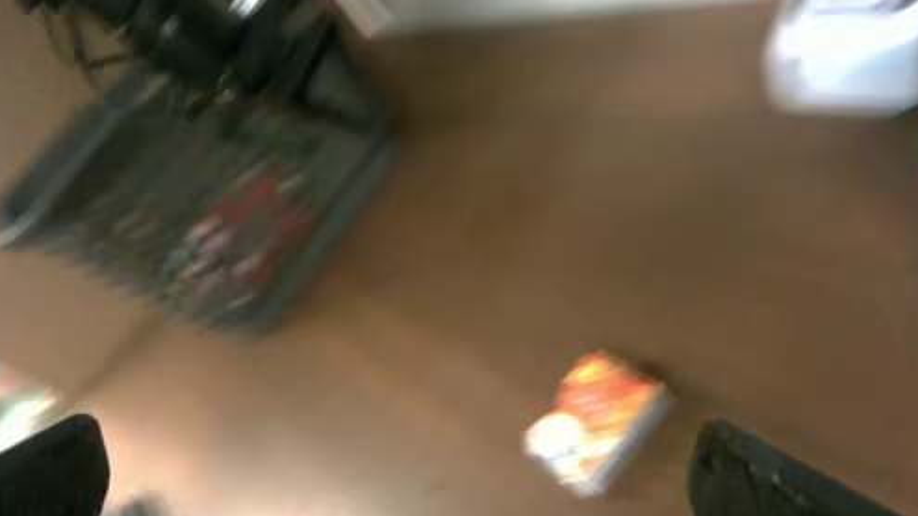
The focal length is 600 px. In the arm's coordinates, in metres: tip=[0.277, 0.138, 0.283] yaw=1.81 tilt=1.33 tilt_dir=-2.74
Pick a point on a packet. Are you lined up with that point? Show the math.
Packet: pixel (599, 422)
Spot straight below the gripper: below the picture
Gap right in the picture ~ -0.030 m
Gap up in the picture ~ 0.148 m
Picture right, in the arm's axes = (cos(yaw), sin(yaw)) = (cos(1.81), sin(1.81)) = (-0.237, 0.972)
Picture up, in the arm's axes = (-sin(yaw), cos(yaw)) = (-0.972, -0.237)
Move = gap right * picture right + gap up * picture up = -0.030 * (-0.237, 0.972) + 0.148 * (-0.972, -0.237) = (-0.137, -0.064) m
Target = tip + move = (0.277, 0.138) + (-0.137, -0.064) = (0.140, 0.074) m
Length of the move = sqrt((-0.137)**2 + (-0.064)**2) = 0.151 m
Lined up (within 0.02 m)? 0.151 >= 0.02, so no
